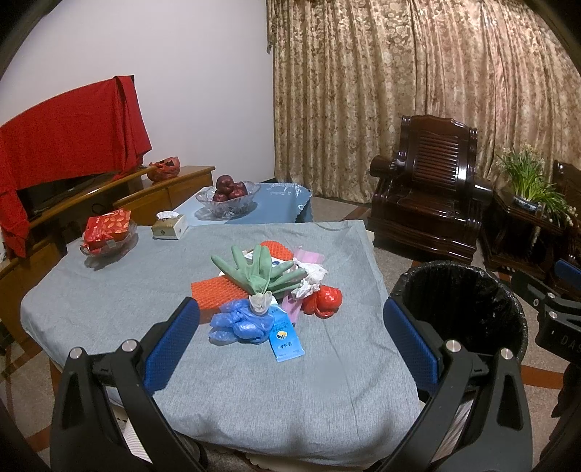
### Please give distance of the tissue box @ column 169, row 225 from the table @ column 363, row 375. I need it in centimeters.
70.0 centimeters

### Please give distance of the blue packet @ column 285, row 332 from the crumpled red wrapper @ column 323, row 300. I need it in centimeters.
9.0 centimeters

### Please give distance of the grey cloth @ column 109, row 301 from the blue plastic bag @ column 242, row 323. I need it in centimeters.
39.5 centimeters

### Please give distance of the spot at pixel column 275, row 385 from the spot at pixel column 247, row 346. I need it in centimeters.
8.9 centimeters

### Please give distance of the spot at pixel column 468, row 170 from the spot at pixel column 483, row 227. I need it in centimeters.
52.4 centimeters

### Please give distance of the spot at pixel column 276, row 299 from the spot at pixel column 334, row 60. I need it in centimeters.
243.1 centimeters

